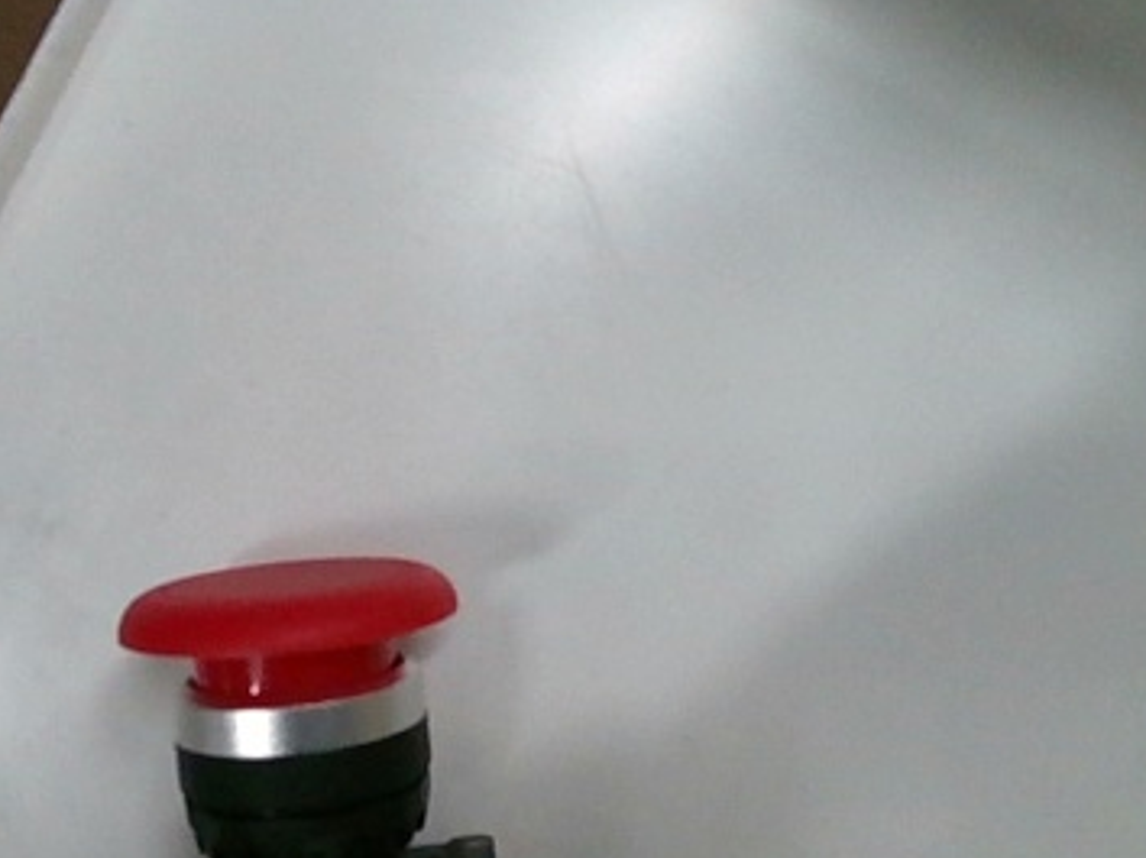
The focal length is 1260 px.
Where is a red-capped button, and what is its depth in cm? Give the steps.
Pixel: (280, 632)
Endpoints: (128, 645), (441, 621)
Size in pixels = √((441 − 128)² + (645 − 621)²) = 314 px
Actual size ≈ 3.4 cm
Depth = focal length × actual size ÷ size in pixels = 1260 × 3.4 ÷ 314 = 13.6 cm
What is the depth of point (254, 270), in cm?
16.4
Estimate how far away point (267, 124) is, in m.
0.162
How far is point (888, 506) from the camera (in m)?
0.166
